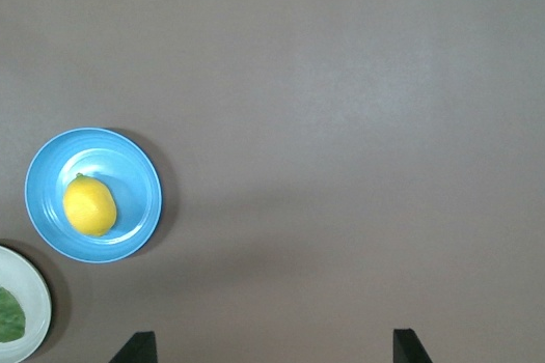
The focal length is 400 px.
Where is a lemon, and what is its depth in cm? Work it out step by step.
Pixel: (88, 203)
Opposite edges: (67, 187), (111, 226)
Span in the image = sqrt((111 - 67)^2 + (226 - 187)^2) = 59 px
Actual span: about 7.9 cm
Distance from the camera = focal length * actual span / span in the image = 400 * 7.9 / 59 = 53.6 cm
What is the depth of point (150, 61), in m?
0.58
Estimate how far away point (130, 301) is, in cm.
62.1
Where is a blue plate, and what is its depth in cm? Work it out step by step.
Pixel: (100, 154)
Opposite edges: (25, 195), (161, 195)
Span in the image = 161 - 25 = 136 px
Actual span: about 19.6 cm
Distance from the camera = focal length * actual span / span in the image = 400 * 19.6 / 136 = 57.6 cm
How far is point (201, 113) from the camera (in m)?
0.58
